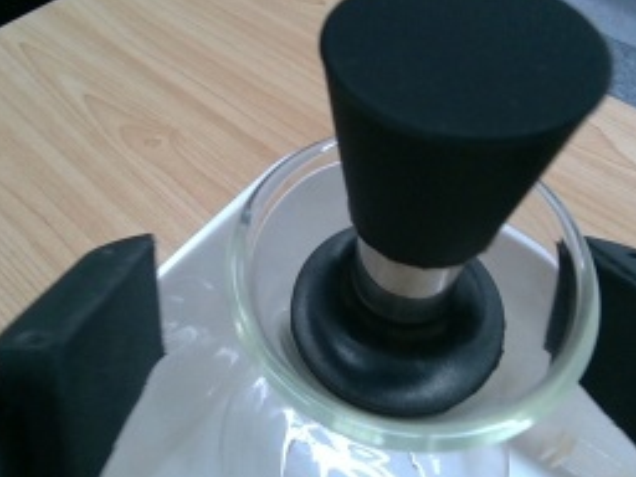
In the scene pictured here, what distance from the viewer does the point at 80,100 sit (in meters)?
0.314

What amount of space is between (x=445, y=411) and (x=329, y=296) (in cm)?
3.0

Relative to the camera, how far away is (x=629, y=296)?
0.078 m

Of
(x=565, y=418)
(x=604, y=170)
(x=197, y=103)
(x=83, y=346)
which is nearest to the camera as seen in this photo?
(x=83, y=346)

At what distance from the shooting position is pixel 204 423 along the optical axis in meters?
0.199

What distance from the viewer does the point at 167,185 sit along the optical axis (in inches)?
10.91

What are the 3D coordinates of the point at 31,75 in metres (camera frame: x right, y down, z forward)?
(-0.176, -0.100, 0.327)

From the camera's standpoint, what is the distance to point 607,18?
1.448 metres

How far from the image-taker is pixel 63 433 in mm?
66

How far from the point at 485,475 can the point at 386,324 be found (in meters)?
0.143

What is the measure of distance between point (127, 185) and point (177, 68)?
9.5cm

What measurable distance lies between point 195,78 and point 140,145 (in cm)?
6.1

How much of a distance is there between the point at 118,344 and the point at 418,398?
1.88 inches

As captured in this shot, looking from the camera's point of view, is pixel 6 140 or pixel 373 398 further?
pixel 6 140

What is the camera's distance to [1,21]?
96.7 centimetres

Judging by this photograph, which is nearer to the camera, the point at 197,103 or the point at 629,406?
the point at 629,406

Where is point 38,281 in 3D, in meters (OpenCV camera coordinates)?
(-0.128, 0.020, 0.244)

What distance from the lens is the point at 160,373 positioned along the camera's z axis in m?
0.162

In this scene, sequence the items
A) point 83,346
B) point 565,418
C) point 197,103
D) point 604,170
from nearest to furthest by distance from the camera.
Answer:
1. point 83,346
2. point 565,418
3. point 604,170
4. point 197,103

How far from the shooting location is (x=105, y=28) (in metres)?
0.355

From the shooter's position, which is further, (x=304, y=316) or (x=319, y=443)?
(x=319, y=443)

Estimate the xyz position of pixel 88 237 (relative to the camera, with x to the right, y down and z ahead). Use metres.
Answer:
(-0.111, -0.001, 0.258)
